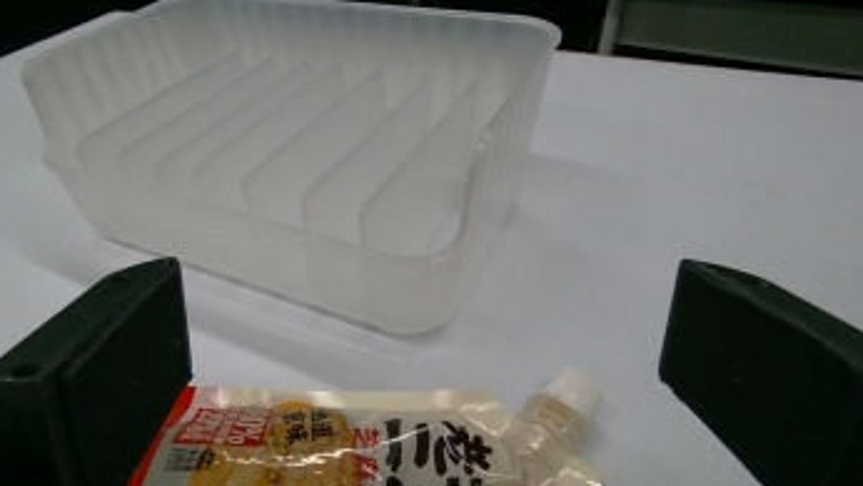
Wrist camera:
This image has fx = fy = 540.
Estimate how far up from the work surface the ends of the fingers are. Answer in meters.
0.10 m

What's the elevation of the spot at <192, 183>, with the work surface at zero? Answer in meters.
0.06 m

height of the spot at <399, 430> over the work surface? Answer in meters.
0.02 m

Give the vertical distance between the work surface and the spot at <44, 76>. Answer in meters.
0.08 m

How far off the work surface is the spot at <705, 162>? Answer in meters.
0.00 m

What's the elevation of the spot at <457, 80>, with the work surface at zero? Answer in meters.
0.06 m

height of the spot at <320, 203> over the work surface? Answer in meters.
0.06 m

